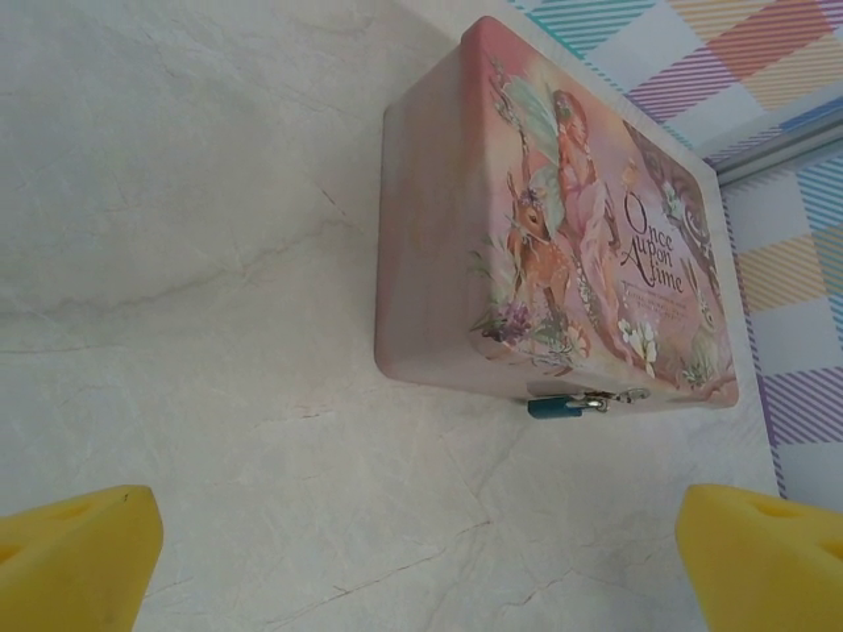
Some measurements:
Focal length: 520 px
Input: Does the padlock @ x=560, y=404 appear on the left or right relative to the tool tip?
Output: right
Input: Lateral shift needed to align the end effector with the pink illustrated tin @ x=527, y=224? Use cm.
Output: right by 5.1
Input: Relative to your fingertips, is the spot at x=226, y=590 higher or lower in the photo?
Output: lower
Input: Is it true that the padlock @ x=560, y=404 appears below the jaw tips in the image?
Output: no
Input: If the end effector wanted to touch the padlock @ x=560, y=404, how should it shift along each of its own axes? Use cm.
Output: right by 8.7; down by 10.9; forward by 18.6
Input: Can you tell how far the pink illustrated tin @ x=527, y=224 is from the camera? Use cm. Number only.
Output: 23.5
